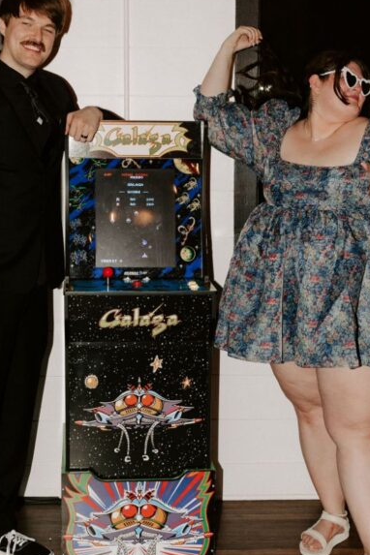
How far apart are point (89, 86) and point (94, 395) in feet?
3.99

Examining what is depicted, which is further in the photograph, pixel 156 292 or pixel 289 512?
pixel 289 512

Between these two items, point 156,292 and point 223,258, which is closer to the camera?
point 156,292

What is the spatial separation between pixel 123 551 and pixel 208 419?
1.70 ft

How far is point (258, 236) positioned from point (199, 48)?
93 cm

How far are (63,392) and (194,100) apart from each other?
1.26m

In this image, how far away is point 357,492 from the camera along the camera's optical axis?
2582 mm

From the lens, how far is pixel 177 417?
2.71 m

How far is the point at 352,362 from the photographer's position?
2.47 metres

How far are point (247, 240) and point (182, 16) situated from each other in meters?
1.02

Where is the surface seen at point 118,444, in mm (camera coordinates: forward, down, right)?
(2706, 540, -215)

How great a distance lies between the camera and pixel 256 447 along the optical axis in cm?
339

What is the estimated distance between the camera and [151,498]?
8.90ft

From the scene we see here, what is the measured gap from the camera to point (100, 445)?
2.70m

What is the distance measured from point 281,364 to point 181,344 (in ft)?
1.17

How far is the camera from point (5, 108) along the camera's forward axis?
2.51 metres

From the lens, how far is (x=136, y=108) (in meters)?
3.19

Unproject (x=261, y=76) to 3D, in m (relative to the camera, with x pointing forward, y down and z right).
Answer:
(3.11, -0.75, 0.28)

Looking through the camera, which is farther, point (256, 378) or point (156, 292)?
point (256, 378)

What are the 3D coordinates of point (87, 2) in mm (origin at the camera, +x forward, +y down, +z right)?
(3129, -1040, -368)

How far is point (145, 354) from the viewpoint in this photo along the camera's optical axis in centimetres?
266
